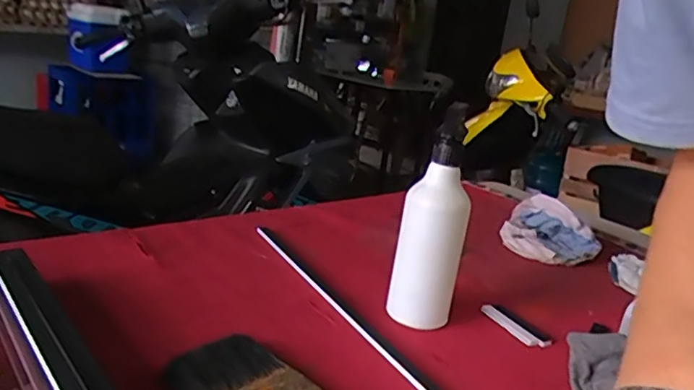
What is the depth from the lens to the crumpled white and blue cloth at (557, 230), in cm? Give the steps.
Edges: (516, 205), (592, 260)
True size across the line of sight ≈ 14.5 cm
Apparent size = √((592 − 516)² + (260 − 205)²) = 94 px
Focal length ≈ 580 px
Depth = focal length × true size / apparent size = 580 × 14.5 / 94 = 89.5 cm
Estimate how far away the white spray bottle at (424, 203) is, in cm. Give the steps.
Edges: (459, 102), (413, 329)
True size across the line of sight ≈ 24.3 cm
Apparent size = √((459 − 413)² + (329 − 102)²) = 232 px
Depth = focal length × true size / apparent size = 580 × 24.3 / 232 = 60.8 cm
